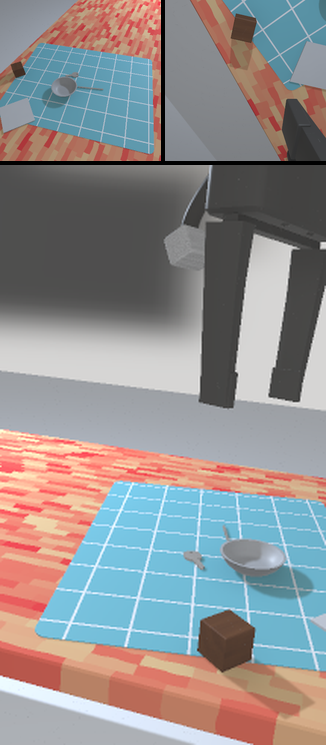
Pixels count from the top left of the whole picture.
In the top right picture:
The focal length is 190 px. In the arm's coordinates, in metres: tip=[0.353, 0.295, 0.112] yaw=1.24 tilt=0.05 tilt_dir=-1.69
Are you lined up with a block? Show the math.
Block: pixel (243, 28)
Going straight down, the gripper lands at: (234, 34)
Offset right in the picture ~ 0.015 m
Offset up in the picture ~ 0.009 m
Picture right, in the arm's axes = (cos(yaw), sin(yaw)) = (cos(1.24), sin(1.24)) = (0.325, 0.946)
Picture up, in the arm's axes = (-sin(yaw), cos(yaw)) = (-0.946, 0.325)
Move = offset right * picture right + offset up * picture up = 0.015 * (0.325, 0.946) + 0.009 * (-0.946, 0.325) = (-0.004, 0.017) m
Goal = tip + move = (0.353, 0.295) + (-0.004, 0.017) = (0.349, 0.312) m
Length of the move = sqrt((-0.004)**2 + 0.017**2) = 0.017 m
Lined up (within 0.02 m)? 0.017 < 0.02, so yes
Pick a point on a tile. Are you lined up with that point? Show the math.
Tile: pixel (319, 66)
Going straight down, the gripper lands at: (234, 34)
Offset right in the picture ~ 0.156 m
Offset up in the picture ~ -0.065 m
Picture right, in the arm's axes = (cos(yaw), sin(yaw)) = (cos(1.24), sin(1.24)) = (0.325, 0.946)
Picture up, in the arm's axes = (-sin(yaw), cos(yaw)) = (-0.946, 0.325)
Move = offset right * picture right + offset up * picture up = 0.156 * (0.325, 0.946) + (-0.065) * (-0.946, 0.325) = (0.112, 0.126) m
Goal = tip + move = (0.353, 0.295) + (0.112, 0.126) = (0.465, 0.421) m
Length of the move = sqrt(0.112**2 + 0.126**2) = 0.169 m
Lined up (within 0.02 m)? 0.169 >= 0.02, so no
